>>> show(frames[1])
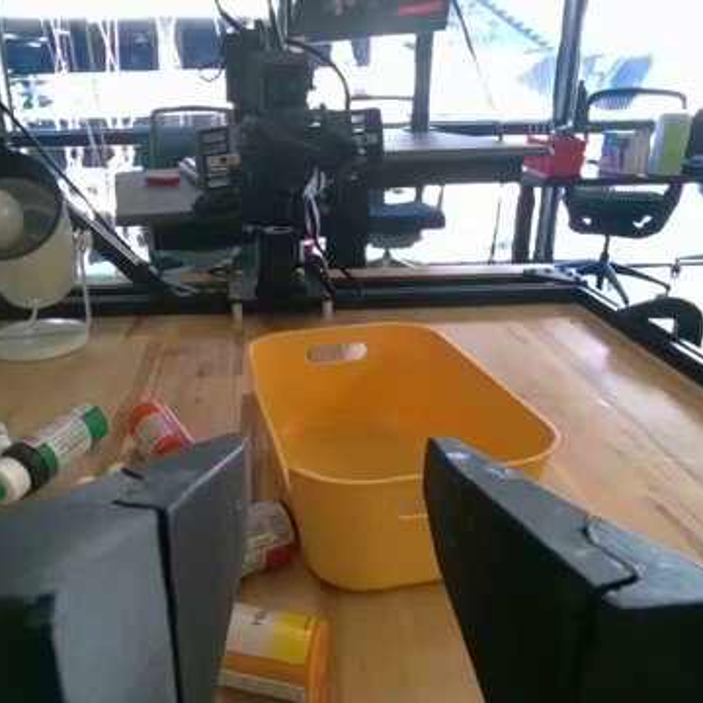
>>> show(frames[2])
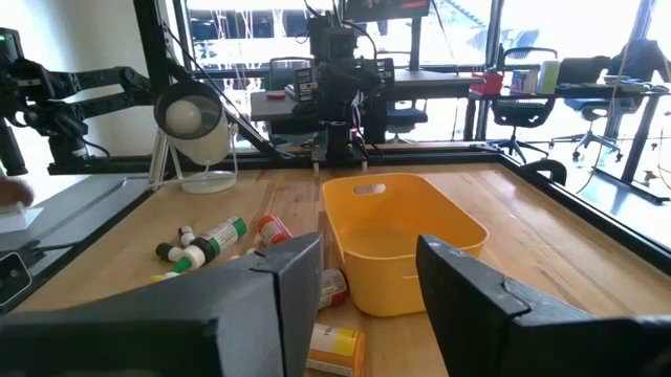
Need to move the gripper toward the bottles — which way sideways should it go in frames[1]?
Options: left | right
left
